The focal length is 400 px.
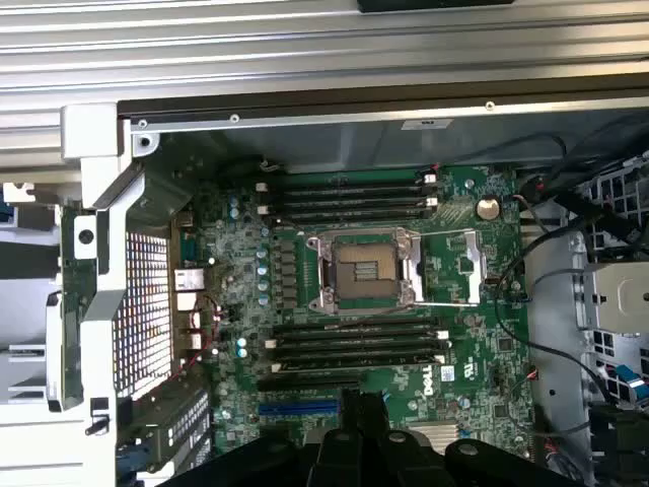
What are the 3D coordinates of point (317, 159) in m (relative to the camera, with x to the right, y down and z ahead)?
(-0.005, -0.071, 0.323)

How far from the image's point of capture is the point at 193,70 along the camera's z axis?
39.1 cm

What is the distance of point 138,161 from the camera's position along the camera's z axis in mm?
223

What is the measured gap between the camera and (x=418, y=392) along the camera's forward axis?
1.150 ft

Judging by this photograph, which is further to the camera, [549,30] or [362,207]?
[549,30]

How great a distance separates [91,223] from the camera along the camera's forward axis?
0.740 ft

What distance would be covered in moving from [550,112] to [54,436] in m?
0.477

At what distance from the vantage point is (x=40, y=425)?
1.216ft

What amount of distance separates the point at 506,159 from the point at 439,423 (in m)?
0.234

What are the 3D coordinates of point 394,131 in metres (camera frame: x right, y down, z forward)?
(0.046, -0.076, 0.259)

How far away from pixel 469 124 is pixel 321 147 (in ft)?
0.323

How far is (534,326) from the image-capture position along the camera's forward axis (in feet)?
1.196

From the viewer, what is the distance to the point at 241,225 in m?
0.361

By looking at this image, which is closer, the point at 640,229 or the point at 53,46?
the point at 640,229

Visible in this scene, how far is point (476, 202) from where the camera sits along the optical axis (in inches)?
14.10

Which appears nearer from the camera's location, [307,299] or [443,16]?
[307,299]

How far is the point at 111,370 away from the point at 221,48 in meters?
0.321

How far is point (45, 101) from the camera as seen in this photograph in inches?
15.34

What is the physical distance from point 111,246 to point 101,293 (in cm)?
2.7

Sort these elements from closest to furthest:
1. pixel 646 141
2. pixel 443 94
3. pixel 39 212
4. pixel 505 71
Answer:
pixel 443 94 < pixel 646 141 < pixel 39 212 < pixel 505 71

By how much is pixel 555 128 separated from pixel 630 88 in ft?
0.135

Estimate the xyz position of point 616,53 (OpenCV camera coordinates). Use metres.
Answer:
(0.285, -0.190, 0.385)

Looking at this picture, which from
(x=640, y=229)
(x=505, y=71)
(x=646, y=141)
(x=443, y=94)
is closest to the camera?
(x=443, y=94)
